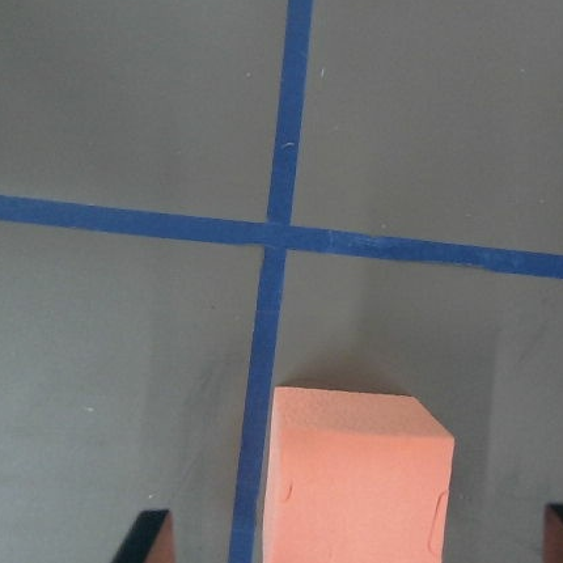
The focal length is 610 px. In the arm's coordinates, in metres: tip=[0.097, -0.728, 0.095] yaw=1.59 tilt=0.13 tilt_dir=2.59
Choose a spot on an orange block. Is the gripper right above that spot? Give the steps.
Orange block: pixel (360, 462)
Going straight down, the gripper lands at: (338, 479)
Error right in the picture ~ 0.007 m
Error up in the picture ~ 0.005 m
Picture right, in the arm's axes = (cos(yaw), sin(yaw)) = (cos(1.59), sin(1.59)) = (-0.019, 1.000)
Picture up, in the arm's axes = (-sin(yaw), cos(yaw)) = (-1.000, -0.019)
Move = error right * picture right + error up * picture up = 0.007 * (-0.019, 1.000) + 0.005 * (-1.000, -0.019) = (-0.005, 0.007) m
New position = tip + move = (0.097, -0.728) + (-0.005, 0.007) = (0.092, -0.721) m
Distance to move = sqrt((-0.005)**2 + 0.007**2) = 0.009 m
Lined up (within 0.02 m)? 0.009 < 0.02, so yes
